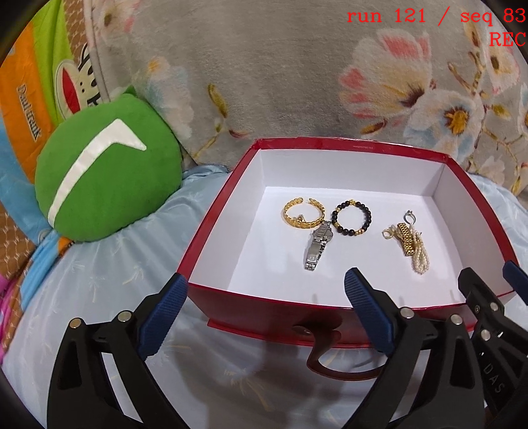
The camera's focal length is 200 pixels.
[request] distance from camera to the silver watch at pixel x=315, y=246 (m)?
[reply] 0.237 meters.
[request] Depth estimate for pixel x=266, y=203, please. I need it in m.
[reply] 0.319 meters.
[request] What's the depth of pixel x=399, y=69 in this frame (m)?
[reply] 0.209 meters.
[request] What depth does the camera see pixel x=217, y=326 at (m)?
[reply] 0.178 meters.
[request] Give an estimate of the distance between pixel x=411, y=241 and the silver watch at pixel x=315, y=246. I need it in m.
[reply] 0.133 meters.
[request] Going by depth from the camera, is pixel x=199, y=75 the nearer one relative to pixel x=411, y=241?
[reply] No.
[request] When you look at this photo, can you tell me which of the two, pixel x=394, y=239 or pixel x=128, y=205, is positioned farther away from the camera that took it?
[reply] Pixel x=128, y=205.
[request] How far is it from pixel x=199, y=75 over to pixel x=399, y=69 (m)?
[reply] 0.345 meters.
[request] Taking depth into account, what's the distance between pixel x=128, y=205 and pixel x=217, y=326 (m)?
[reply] 0.280 meters.
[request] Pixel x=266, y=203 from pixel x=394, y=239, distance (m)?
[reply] 0.199 meters.
